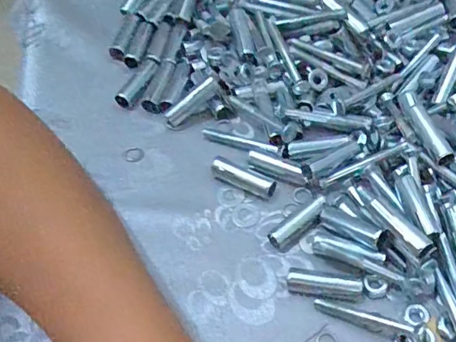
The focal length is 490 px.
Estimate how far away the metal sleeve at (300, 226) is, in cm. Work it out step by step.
Edges: (272, 246), (325, 200)
Physical size ≈ 3.9 cm
Size in the image = √((325 - 272)² + (246 - 200)²) = 70 px
Distance from the camera = focal length · physical size / size in the image = 490 · 3.9 / 70 = 27.3 cm
